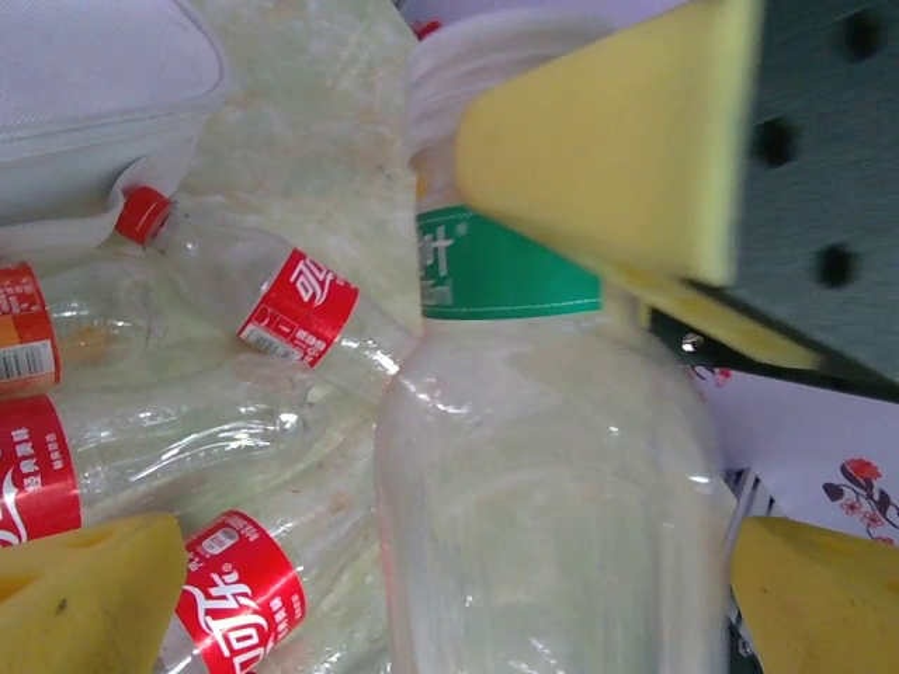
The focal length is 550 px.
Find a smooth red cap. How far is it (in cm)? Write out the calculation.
Location: (145, 214)
Edges: (129, 239), (154, 189)
Apparent size = √((154 − 129)² + (239 − 189)²) = 56 px
Physical size ≈ 3.0 cm
Distance from the camera = focal length × physical size / apparent size = 550 × 3.0 / 56 = 29.5 cm
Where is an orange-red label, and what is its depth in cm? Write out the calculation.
Location: (30, 354)
Edges: (30, 267), (30, 386)
Apparent size = 386 − 267 = 119 px
Physical size ≈ 5.0 cm
Distance from the camera = focal length × physical size / apparent size = 550 × 5.0 / 119 = 23.1 cm
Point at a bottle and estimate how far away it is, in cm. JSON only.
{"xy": [323, 315], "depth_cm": 30.6}
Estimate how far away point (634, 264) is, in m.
0.071
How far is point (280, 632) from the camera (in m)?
0.232
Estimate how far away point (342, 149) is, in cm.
46.6
